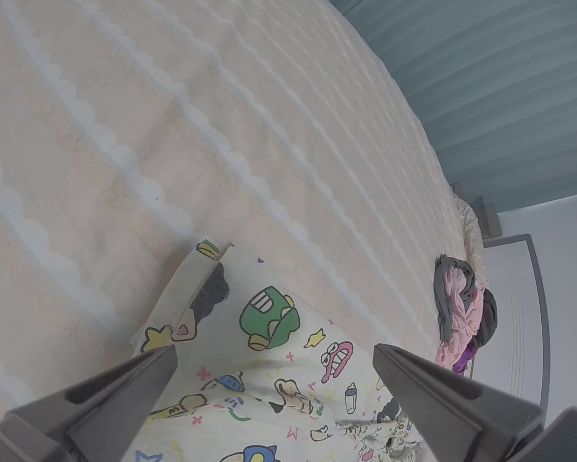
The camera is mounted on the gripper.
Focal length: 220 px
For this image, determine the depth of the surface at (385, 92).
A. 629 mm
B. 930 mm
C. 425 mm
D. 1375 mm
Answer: A
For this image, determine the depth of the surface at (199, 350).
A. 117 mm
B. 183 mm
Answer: A
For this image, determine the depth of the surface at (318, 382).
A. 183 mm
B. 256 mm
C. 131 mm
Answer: A
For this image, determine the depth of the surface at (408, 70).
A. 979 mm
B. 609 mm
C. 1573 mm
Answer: A
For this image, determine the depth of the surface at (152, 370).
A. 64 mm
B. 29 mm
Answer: A
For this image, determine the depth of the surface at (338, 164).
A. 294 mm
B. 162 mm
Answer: A
